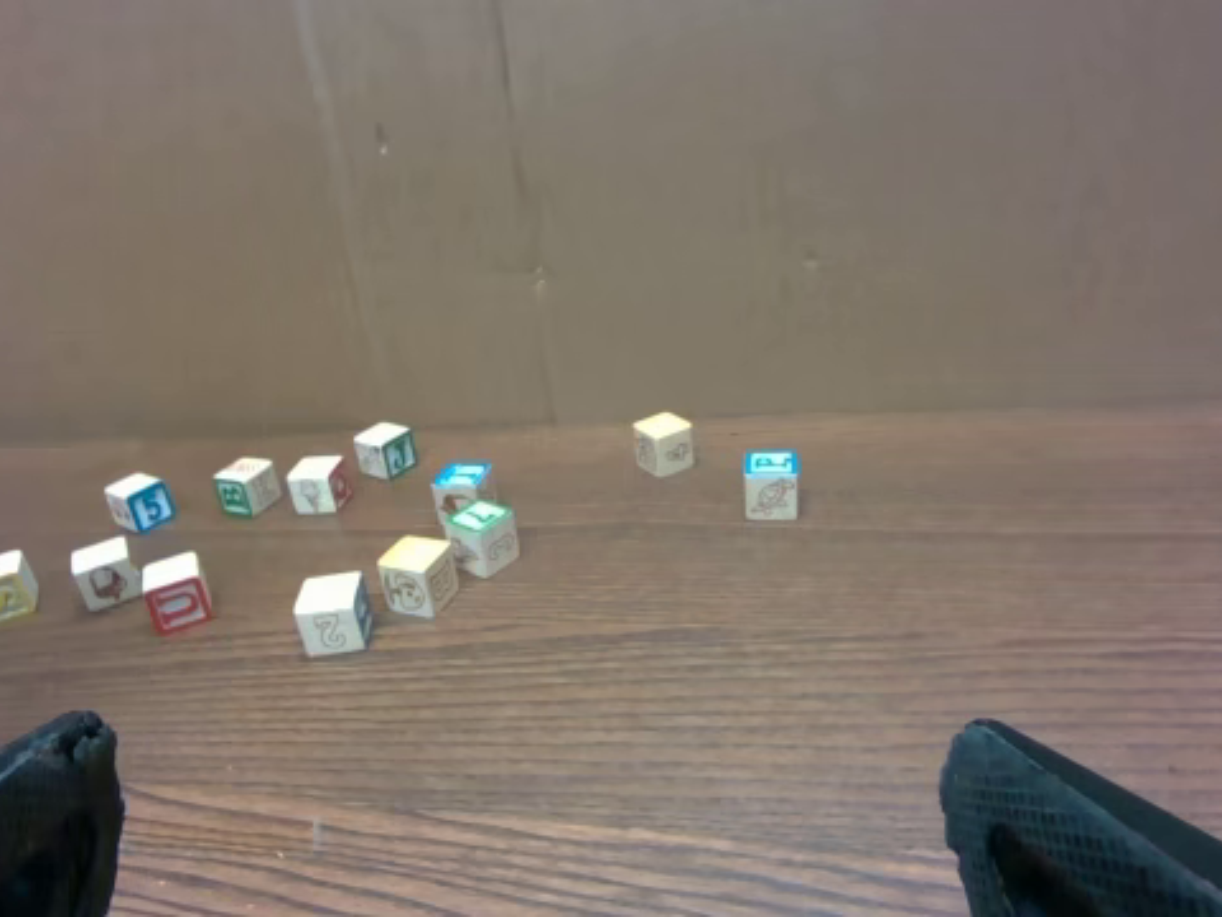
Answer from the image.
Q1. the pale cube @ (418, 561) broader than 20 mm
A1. yep

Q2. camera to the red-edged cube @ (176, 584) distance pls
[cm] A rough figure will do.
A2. ~45 cm

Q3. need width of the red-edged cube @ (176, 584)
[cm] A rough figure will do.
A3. ~3 cm

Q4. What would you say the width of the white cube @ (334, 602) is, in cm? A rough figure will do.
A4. ~4 cm

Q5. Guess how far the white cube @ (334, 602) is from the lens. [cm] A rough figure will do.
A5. ~41 cm

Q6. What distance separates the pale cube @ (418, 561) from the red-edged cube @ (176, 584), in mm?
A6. ~138 mm

